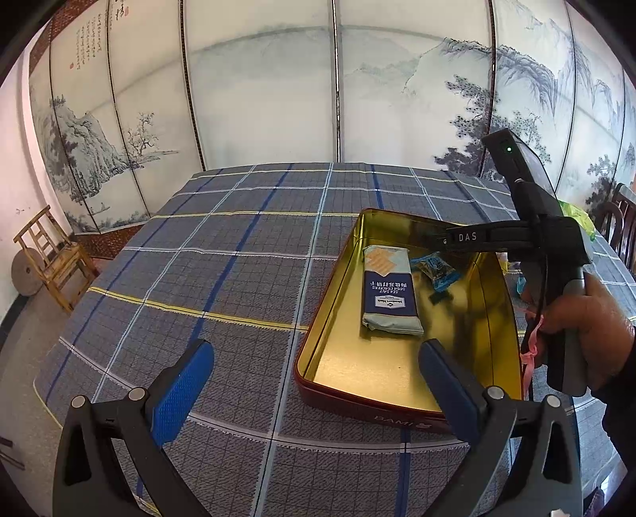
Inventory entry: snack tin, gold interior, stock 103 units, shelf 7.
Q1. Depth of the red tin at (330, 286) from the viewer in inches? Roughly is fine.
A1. 8 in

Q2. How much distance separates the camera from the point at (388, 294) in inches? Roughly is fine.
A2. 9 in

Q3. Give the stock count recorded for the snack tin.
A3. 103 units

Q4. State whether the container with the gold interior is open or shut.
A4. It is open, with its inside exposed.

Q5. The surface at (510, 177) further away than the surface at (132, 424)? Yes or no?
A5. yes

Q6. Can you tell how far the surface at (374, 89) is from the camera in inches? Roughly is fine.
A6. 22 in

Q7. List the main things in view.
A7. A plaid-covered table, an open gold-lined tin, wrapped snacks, a hand holding a black device, black gripper jaws with blue pads, wooden chairs and a painted folding screen.

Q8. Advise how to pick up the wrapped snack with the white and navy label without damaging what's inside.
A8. Grip it gently, without squeezing.

